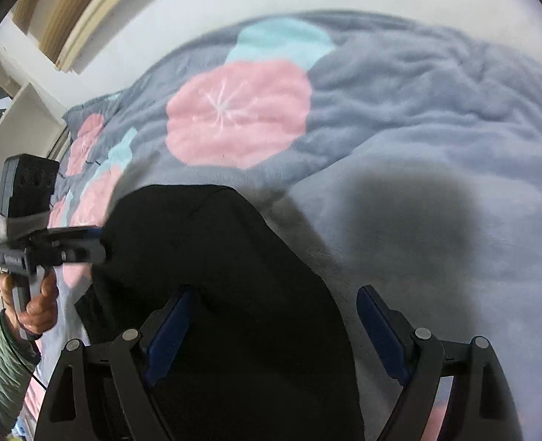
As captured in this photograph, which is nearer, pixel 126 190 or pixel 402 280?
pixel 402 280

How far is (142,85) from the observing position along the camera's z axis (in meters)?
0.358

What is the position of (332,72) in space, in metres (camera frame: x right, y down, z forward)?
(0.059, -0.145, 0.184)

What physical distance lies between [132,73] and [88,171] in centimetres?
25.4

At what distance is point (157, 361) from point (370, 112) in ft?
0.683

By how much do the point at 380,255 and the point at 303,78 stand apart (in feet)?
0.596

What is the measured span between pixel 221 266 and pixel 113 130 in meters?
0.438

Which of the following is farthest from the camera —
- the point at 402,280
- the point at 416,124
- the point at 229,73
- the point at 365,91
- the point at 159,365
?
the point at 229,73

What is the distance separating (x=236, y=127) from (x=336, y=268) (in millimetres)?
164

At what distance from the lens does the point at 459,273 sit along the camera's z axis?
99mm

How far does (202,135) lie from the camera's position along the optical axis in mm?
232

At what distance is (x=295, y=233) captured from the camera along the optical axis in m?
0.155

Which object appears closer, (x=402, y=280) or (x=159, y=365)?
(x=159, y=365)

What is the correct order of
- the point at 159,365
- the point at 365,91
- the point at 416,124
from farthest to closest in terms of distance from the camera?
the point at 365,91, the point at 416,124, the point at 159,365

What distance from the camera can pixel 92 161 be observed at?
0.383m

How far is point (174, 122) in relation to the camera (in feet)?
0.861

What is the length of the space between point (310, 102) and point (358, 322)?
0.604ft

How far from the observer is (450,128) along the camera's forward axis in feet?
0.409

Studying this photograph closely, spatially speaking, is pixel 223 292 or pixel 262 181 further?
pixel 262 181

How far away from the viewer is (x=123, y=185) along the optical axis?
25.9 cm

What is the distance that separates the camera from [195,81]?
0.268 metres

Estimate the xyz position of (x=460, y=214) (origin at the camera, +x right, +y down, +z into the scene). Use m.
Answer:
(0.120, -0.005, 0.108)

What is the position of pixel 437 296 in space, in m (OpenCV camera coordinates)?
(0.096, 0.044, 0.101)
